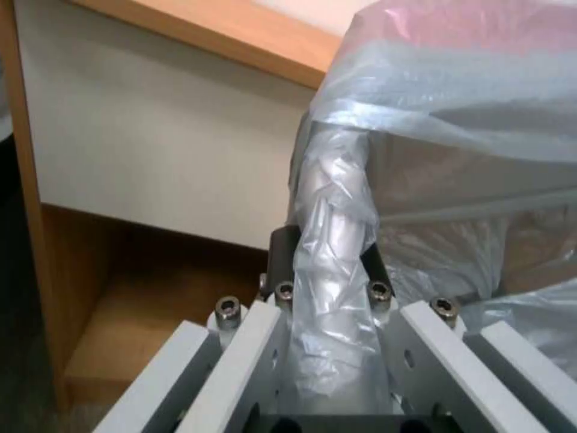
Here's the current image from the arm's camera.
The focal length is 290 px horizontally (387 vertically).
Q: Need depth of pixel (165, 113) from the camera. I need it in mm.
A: 258
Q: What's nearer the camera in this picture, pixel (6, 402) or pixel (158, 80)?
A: pixel (158, 80)
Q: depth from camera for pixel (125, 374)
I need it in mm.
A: 417
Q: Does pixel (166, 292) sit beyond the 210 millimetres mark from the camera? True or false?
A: True
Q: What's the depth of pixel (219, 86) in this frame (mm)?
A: 252
